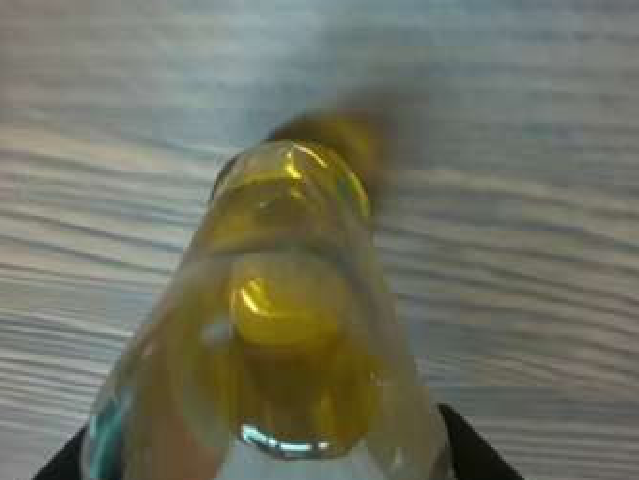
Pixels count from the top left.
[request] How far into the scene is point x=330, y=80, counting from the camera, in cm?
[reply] 19.4
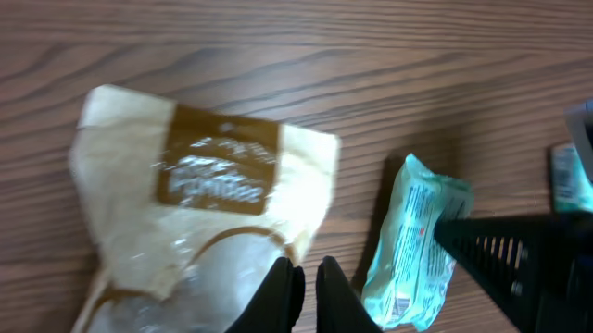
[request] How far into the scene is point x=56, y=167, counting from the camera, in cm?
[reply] 17.5
